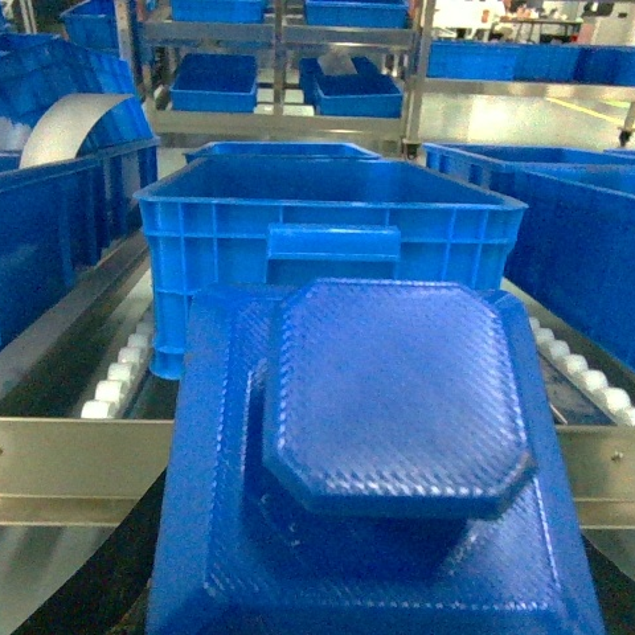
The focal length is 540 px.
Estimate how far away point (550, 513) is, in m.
0.07
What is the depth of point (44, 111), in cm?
79.4
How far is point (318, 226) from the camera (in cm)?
41.2
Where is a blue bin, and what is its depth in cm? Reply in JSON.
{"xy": [368, 483], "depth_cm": 6.0}
